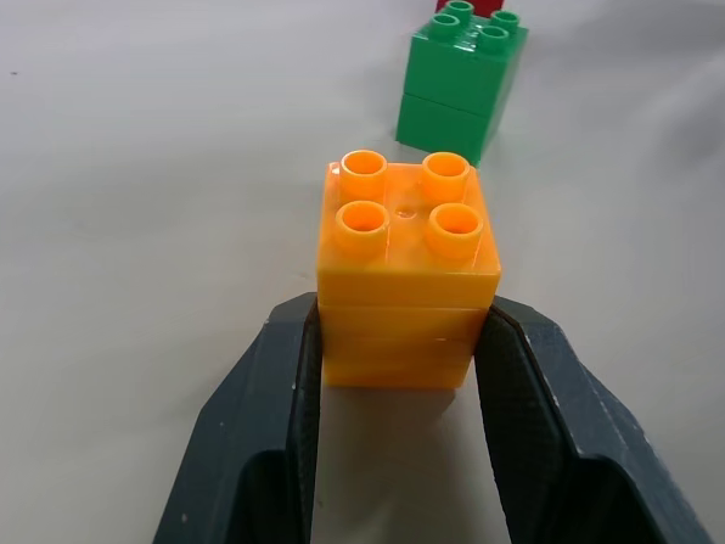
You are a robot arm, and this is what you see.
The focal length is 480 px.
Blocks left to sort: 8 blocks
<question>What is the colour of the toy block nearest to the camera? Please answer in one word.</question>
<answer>Orange</answer>
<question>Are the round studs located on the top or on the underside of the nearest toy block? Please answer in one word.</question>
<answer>Top</answer>
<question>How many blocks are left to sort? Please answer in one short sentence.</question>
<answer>There are 8 blocks left to sort.</answer>
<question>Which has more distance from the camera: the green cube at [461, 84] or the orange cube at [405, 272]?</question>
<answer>The green cube.</answer>
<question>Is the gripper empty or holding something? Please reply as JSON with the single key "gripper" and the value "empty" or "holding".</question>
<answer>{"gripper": "holding"}</answer>
